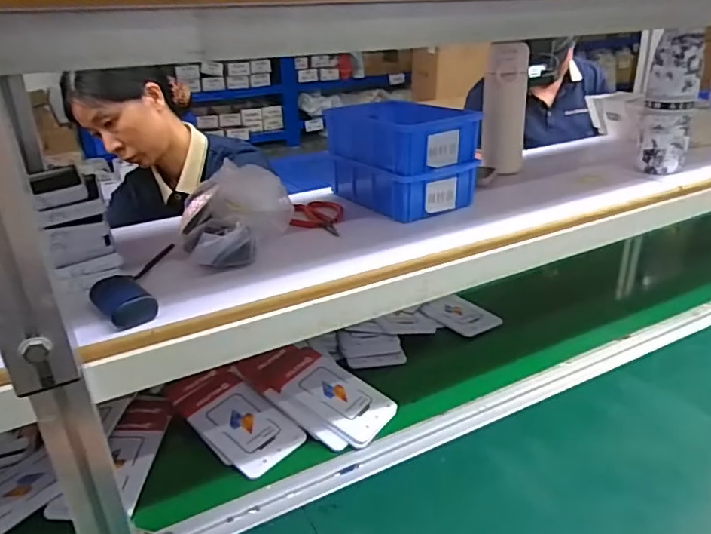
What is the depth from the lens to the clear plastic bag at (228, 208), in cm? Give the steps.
Opposite edges: (189, 258), (276, 175)
Physical size parallel to the image plane ≈ 13.2 cm
Size in pixels = √((276 − 189)² + (258 − 175)²) = 120 px
Focal length ≈ 550 px
Distance from the camera = focal length × physical size ÷ size in pixels = 550 × 13.2 ÷ 120 = 60.5 cm
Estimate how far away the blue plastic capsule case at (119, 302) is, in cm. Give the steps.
Opposite edges: (100, 279), (147, 323)
Physical size parallel to the image plane ≈ 5.9 cm
Size in pixels = √((147 − 100)² + (323 − 279)²) = 64 px
Distance from the camera = focal length × physical size ÷ size in pixels = 550 × 5.9 ÷ 64 = 50.7 cm
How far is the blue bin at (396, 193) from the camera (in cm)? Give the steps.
Opposite edges: (332, 188), (474, 193)
Physical size parallel to the image plane ≈ 20.1 cm
Size in pixels = √((474 − 332)² + (193 − 188)²) = 142 px
Distance from the camera = focal length × physical size ÷ size in pixels = 550 × 20.1 ÷ 142 = 77.9 cm
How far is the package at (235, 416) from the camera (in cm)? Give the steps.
Opposite edges: (184, 378), (280, 461)
Physical size parallel to the image plane ≈ 16.2 cm
Size in pixels = √((280 − 184)² + (461 − 378)²) = 127 px
Distance from the camera = focal length × physical size ÷ size in pixels = 550 × 16.2 ÷ 127 = 70.2 cm
